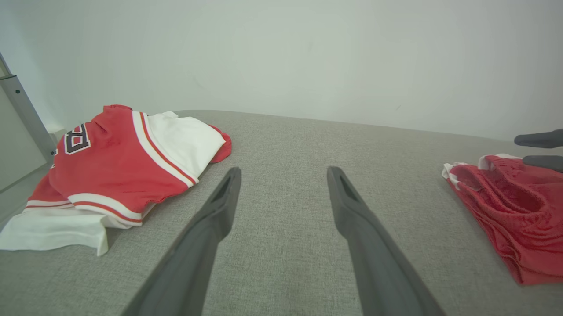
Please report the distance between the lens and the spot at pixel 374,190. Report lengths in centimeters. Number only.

26.3

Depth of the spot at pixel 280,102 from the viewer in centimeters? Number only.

63.0

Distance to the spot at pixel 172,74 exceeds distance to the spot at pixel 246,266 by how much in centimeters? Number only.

43.5

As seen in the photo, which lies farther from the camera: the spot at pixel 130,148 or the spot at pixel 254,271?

spot at pixel 130,148

